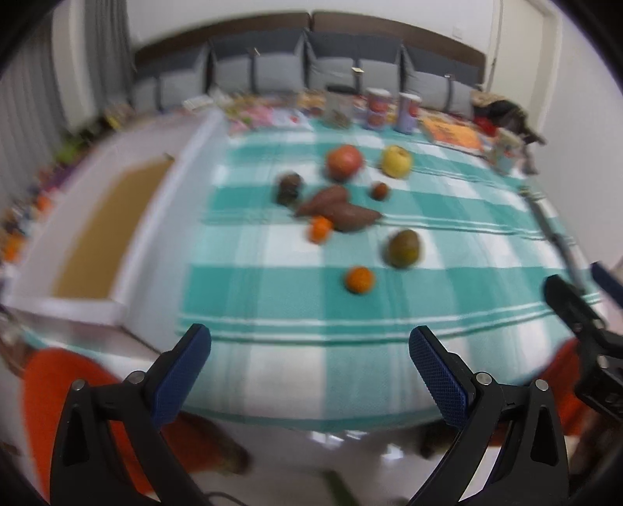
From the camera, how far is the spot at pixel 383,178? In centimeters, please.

It's roughly 42.4 cm from the lens.

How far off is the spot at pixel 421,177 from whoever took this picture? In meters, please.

That's 0.437 m.

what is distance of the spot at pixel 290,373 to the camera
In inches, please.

Roughly 8.3 in from the viewpoint.

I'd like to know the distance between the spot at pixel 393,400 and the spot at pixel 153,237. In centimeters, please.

I get 27.9 cm.

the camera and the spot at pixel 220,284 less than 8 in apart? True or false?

false

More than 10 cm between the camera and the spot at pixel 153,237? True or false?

true

